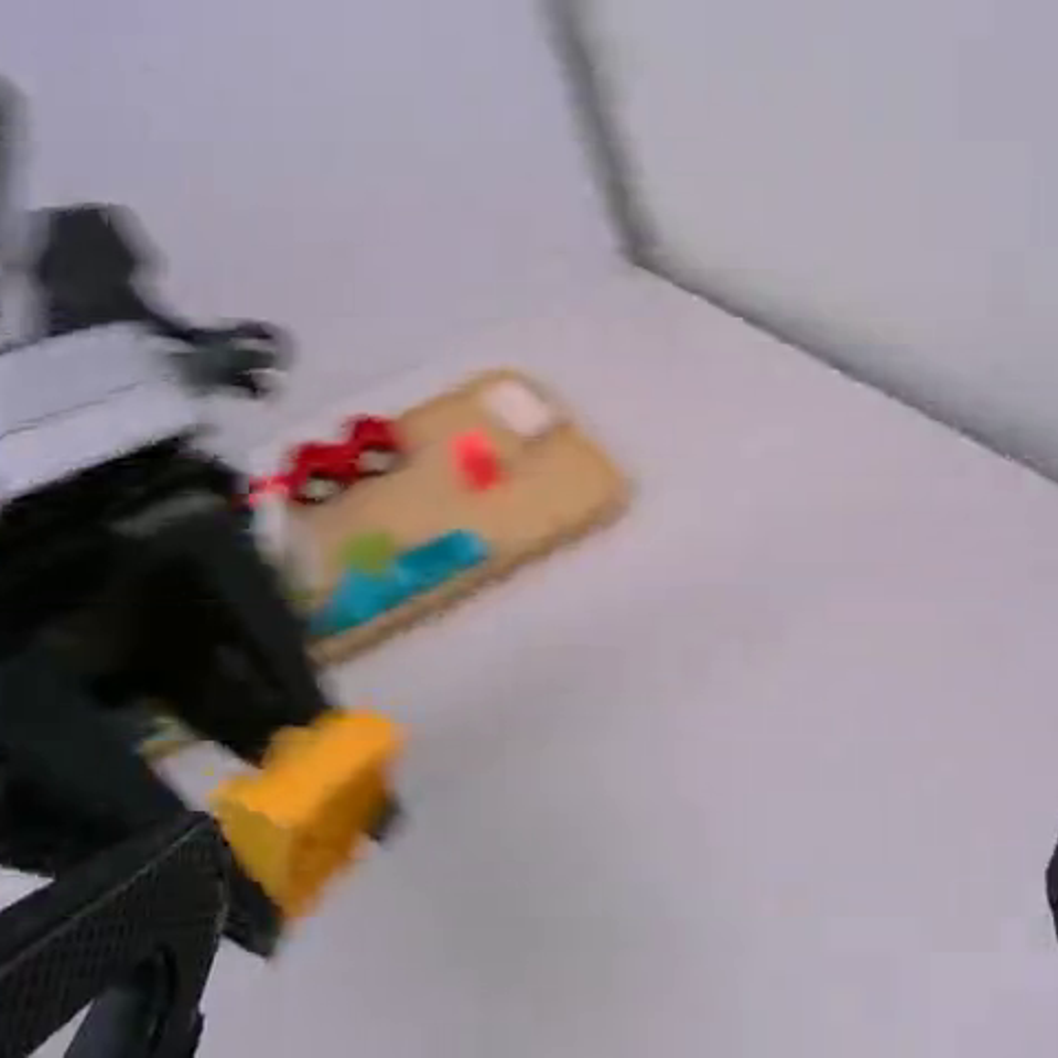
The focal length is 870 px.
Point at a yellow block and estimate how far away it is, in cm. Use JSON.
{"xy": [296, 816], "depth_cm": 16.6}
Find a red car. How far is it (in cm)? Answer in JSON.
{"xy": [320, 468], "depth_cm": 67.0}
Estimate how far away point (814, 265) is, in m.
0.627
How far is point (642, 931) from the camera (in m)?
0.333
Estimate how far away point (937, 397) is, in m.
0.563
